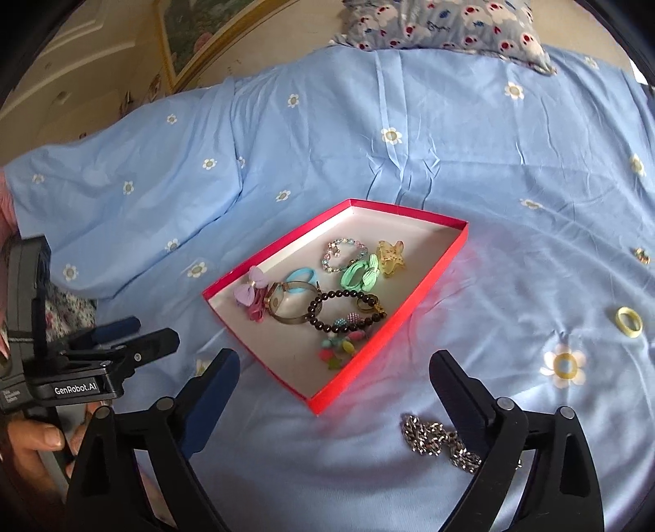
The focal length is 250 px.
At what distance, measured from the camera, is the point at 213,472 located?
5.08 inches

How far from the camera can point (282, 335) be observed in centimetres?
23.6

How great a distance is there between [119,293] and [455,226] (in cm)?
76.5

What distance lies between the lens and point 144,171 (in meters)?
0.593

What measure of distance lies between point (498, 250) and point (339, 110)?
49.5 centimetres

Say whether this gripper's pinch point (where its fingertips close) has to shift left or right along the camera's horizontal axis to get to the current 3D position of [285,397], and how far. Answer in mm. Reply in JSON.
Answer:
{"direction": "left", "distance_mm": 38}

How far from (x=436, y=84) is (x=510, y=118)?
183mm

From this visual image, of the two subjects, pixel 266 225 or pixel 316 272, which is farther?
pixel 266 225

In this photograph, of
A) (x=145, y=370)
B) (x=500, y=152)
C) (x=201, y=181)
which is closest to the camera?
(x=145, y=370)

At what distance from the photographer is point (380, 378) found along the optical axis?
177mm

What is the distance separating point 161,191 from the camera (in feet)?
2.051

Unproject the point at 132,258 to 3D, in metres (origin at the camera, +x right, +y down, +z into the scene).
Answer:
(-0.549, -0.061, 0.524)

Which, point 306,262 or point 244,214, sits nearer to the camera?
point 306,262

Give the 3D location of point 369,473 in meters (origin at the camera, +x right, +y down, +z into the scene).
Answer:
(0.022, 0.115, 0.117)

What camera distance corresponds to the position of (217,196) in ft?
2.359

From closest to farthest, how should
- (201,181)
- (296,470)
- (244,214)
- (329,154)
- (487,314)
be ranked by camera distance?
(296,470) → (487,314) → (329,154) → (244,214) → (201,181)

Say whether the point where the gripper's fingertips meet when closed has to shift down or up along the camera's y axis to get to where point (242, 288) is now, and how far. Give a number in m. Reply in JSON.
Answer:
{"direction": "up", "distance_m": 0.027}

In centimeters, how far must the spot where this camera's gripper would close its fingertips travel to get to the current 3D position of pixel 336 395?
6.2

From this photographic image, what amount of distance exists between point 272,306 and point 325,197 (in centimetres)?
38.2

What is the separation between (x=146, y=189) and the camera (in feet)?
1.950

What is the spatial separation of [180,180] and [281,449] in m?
0.833

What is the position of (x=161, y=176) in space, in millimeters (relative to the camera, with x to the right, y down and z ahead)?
(-561, -339, 631)

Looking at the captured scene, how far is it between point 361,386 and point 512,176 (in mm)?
463

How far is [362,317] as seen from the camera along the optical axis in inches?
9.24

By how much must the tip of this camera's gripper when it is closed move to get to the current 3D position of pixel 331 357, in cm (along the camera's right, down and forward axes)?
(-0.3, 2.8, 7.5)

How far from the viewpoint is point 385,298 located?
0.248 meters

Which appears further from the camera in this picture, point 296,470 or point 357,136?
point 357,136
